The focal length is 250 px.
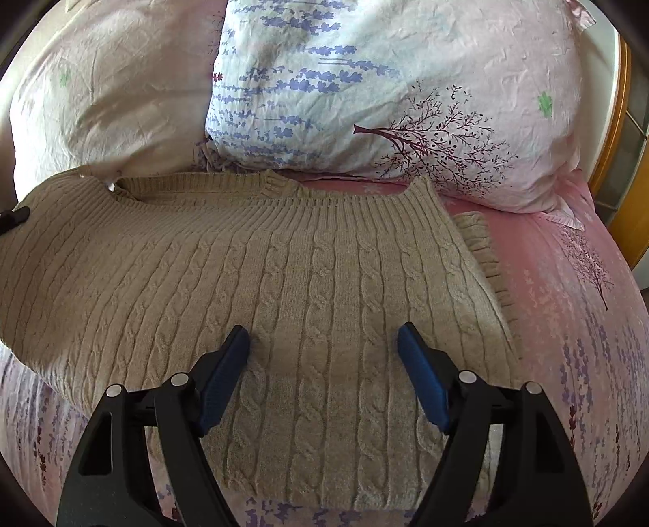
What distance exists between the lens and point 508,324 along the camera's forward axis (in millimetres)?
112

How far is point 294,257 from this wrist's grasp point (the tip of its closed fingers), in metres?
0.047

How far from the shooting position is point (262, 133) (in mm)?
184

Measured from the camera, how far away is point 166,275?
0.439 feet

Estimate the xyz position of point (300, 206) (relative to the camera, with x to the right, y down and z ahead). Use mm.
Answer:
(-18, -45, 194)

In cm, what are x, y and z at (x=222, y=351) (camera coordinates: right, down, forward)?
(-4.0, 3.4, 8.8)

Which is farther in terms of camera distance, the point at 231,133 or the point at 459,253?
the point at 231,133

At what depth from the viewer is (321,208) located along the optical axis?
19.1 centimetres

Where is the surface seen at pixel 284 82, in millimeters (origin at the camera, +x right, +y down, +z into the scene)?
(-30, -141, 155)

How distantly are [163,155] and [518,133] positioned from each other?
12.81 inches

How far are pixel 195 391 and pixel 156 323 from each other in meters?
0.066

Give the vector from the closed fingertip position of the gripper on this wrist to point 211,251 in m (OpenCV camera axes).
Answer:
(-0.073, -0.044, 0.021)

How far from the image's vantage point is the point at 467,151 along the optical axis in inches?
6.30

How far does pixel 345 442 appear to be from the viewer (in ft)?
0.278

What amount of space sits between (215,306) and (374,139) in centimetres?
16.2

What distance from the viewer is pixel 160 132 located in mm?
182

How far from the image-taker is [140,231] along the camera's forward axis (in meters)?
0.166

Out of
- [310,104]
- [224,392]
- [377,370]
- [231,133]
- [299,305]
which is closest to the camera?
[224,392]

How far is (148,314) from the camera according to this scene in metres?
0.112

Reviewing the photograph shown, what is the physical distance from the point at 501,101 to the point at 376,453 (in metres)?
0.239

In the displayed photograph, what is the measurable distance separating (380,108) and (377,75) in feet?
0.089

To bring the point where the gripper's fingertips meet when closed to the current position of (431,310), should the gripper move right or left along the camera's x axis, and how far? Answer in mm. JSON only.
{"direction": "right", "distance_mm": 55}

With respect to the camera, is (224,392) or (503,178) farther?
(503,178)

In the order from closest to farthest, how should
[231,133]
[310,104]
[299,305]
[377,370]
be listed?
[377,370] < [299,305] < [310,104] < [231,133]

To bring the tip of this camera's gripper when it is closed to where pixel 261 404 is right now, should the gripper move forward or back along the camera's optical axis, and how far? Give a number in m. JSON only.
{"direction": "back", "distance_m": 0.035}

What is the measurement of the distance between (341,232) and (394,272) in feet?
0.153
